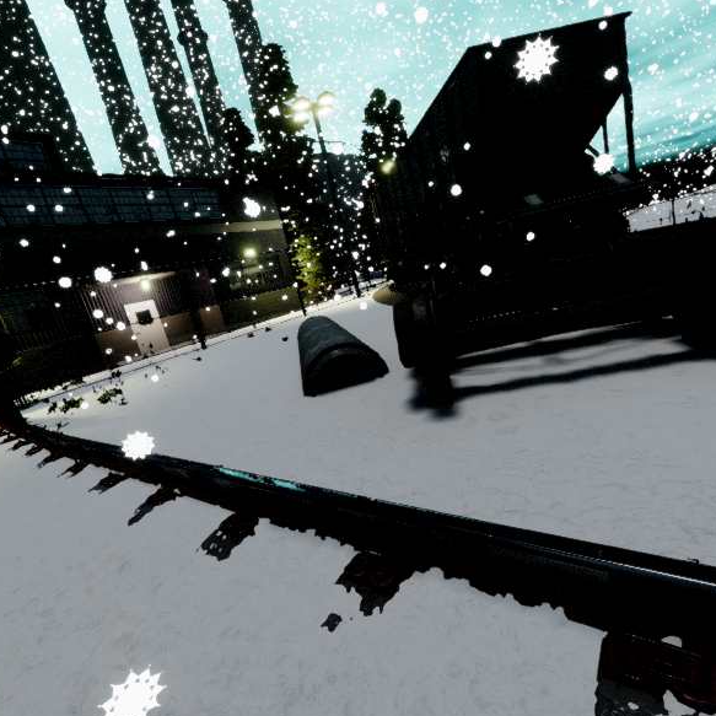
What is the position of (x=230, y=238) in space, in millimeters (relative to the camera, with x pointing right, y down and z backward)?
(-6870, -6388, -21373)

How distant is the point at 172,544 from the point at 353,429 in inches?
62.9

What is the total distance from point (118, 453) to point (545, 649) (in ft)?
10.5

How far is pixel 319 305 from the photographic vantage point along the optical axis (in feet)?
83.0

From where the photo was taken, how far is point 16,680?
1.39 metres

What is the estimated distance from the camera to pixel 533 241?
299 inches

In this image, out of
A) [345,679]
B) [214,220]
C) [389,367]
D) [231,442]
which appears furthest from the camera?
[214,220]

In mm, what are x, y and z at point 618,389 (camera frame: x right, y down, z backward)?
(1804, 224, -2717)

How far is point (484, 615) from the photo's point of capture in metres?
1.15

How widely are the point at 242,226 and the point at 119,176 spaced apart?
247 inches

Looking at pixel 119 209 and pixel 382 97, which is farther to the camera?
pixel 382 97

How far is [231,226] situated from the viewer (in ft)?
70.5

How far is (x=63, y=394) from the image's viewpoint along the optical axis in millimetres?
11229

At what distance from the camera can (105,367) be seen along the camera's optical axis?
1619cm

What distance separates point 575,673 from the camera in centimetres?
96

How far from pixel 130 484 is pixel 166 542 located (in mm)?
1080

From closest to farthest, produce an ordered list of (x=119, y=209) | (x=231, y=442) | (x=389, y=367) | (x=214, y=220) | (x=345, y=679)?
(x=345, y=679)
(x=231, y=442)
(x=389, y=367)
(x=119, y=209)
(x=214, y=220)

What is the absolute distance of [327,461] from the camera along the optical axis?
2.51 m

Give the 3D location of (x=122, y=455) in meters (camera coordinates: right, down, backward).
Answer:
(-1.86, 0.77, -3.08)

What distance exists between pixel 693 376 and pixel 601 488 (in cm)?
167

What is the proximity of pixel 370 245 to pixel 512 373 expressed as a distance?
1458 inches

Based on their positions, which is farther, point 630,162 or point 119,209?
point 119,209

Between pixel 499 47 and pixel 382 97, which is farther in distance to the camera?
pixel 382 97
